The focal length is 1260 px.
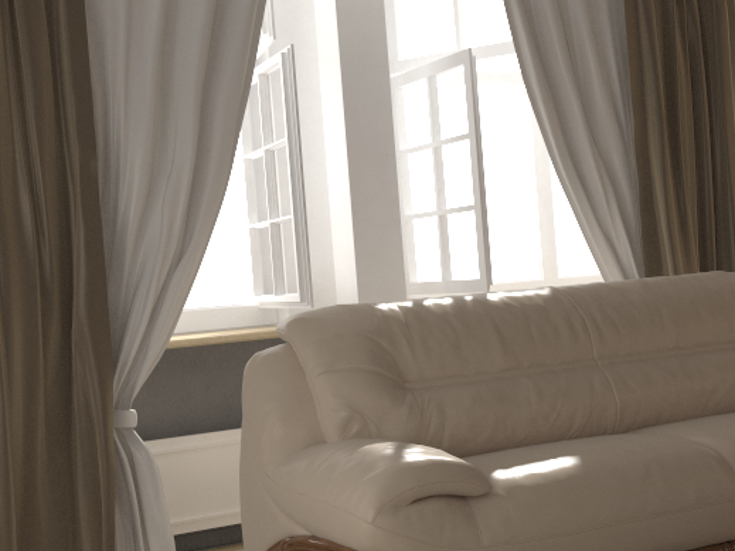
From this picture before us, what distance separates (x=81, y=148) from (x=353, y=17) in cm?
131

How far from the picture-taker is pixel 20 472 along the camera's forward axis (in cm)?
378

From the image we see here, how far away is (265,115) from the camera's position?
4.70 meters

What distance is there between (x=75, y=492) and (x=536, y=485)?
1.60 meters

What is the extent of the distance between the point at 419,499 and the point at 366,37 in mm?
2330

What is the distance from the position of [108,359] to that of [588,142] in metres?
1.95

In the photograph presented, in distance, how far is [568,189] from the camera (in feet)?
15.4

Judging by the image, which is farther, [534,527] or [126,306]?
[126,306]

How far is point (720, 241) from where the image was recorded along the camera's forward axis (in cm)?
490

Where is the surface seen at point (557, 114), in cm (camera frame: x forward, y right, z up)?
(466, 71, 61)

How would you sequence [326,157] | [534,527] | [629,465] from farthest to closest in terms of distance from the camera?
[326,157]
[629,465]
[534,527]

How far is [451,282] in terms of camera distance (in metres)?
4.93

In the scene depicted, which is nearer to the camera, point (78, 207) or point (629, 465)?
point (629, 465)

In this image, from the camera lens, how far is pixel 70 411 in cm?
394

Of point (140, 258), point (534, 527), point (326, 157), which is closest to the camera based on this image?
point (534, 527)

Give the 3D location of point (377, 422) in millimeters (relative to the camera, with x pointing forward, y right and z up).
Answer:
(3387, 28, -395)

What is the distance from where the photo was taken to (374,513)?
279 centimetres

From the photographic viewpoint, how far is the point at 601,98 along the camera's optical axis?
4725 millimetres

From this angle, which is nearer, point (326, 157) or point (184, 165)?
point (184, 165)

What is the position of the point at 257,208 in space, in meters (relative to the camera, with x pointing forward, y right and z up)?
(4.99, -0.43, 0.26)

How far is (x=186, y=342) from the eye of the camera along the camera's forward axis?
454 cm

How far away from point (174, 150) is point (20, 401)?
907mm

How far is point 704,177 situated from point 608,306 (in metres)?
1.24
